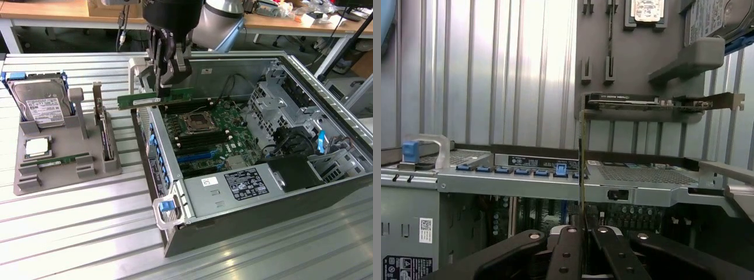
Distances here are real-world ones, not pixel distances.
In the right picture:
point [751, 62] / point [520, 132] distance: 39.2 cm
est. distance point [410, 113] to point [556, 259]: 40.1 cm
point [410, 113] rearward offset from point [415, 222]: 15.0 cm
point [556, 259] z-depth: 8.1 cm
